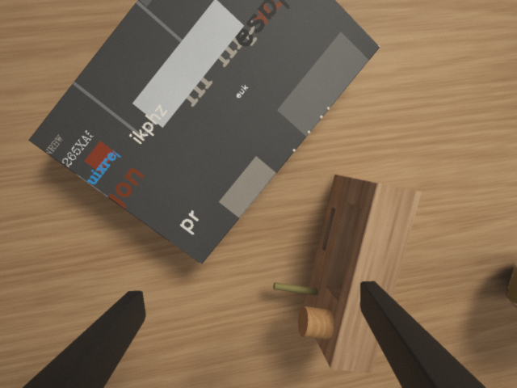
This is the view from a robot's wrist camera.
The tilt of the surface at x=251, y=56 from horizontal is 0°.
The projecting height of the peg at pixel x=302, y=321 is 1.7 centimetres.
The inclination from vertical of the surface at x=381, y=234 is 90°.
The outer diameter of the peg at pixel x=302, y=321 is 1.8 centimetres.
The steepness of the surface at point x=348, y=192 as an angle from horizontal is 90°.
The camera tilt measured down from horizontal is 79°.
